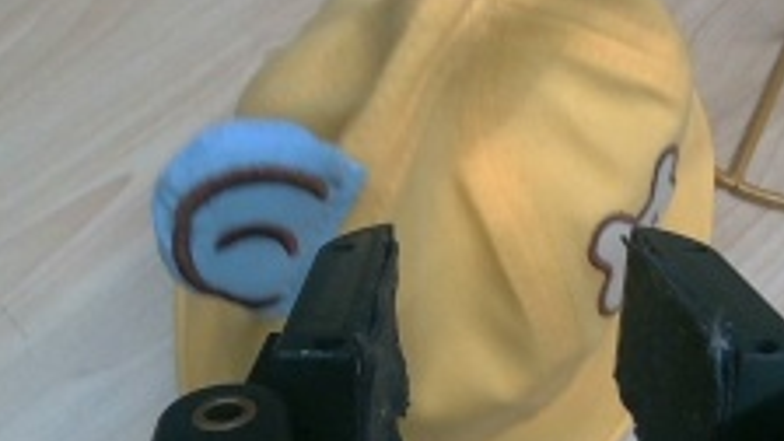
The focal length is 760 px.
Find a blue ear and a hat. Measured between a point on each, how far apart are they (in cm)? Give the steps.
Blue ear: pixel (257, 190), depth ≈ 14.5 cm
Hat: pixel (481, 99), depth ≈ 17.7 cm
Gap across the image ≈ 5.1 cm
Depth gap = 17.7 − 14.5 = 3.2 cm
Total distance = √(gap across the image² + depth gap²) = √(5.1² + 3.2²) = 6.0 cm
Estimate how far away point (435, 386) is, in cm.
18.7
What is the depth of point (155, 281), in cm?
27.1
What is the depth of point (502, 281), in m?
0.185
